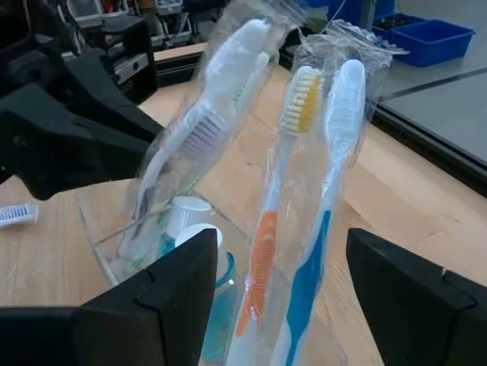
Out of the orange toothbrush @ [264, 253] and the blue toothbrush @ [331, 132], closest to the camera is the blue toothbrush.
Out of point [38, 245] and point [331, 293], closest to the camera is point [331, 293].
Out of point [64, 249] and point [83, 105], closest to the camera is point [83, 105].
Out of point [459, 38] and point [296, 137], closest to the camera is point [296, 137].
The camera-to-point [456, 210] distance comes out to 28 centimetres.
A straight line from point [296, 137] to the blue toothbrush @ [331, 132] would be 2 centimetres long.
